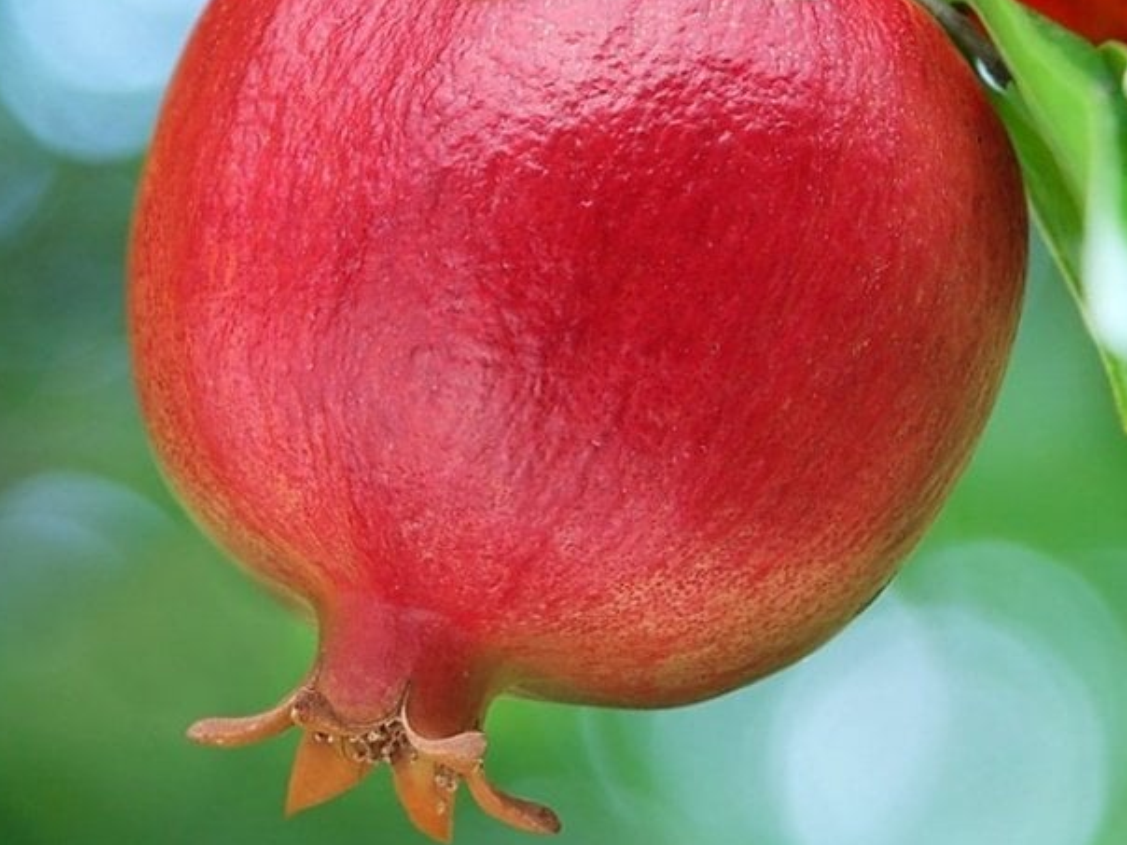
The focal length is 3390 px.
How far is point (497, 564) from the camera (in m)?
0.30
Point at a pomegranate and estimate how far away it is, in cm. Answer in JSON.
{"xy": [564, 304], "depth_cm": 29.4}
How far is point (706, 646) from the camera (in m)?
0.31
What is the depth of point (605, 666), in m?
0.31
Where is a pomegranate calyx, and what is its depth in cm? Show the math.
Position in the image: (372, 747)
Endpoints: (193, 724), (558, 817)
Size in the image = √((558 − 193)² + (817 − 724)²) = 377 px
True size ≈ 3.5 cm
Depth = focal length × true size ÷ size in the image = 3390 × 3.5 ÷ 377 = 31.5 cm
